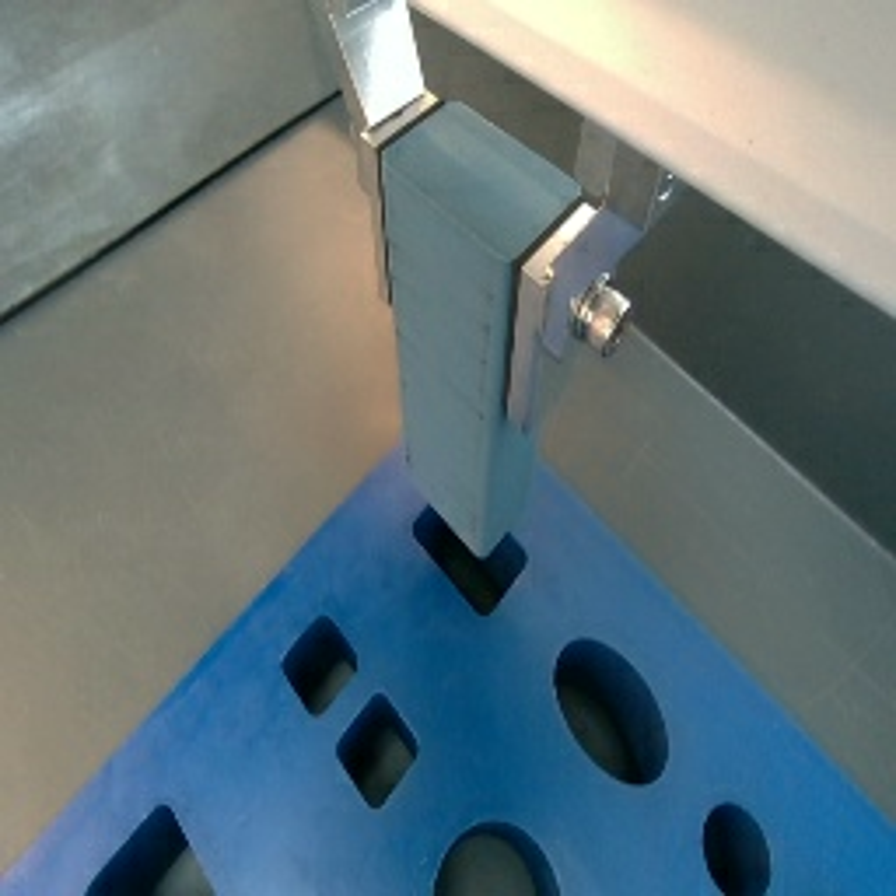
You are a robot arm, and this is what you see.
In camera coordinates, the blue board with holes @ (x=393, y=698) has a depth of 20.0 centimeters.
